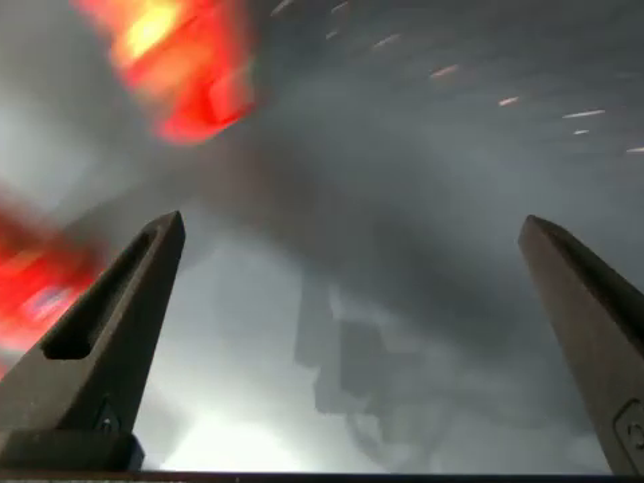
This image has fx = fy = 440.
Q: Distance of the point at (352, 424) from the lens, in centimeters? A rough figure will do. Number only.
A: 25
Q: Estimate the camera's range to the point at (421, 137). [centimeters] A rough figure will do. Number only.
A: 32
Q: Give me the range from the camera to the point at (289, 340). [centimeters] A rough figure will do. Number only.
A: 28
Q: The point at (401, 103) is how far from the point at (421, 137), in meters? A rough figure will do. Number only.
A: 0.03
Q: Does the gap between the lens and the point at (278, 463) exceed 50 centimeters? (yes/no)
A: No.
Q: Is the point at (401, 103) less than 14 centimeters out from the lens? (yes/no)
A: No.
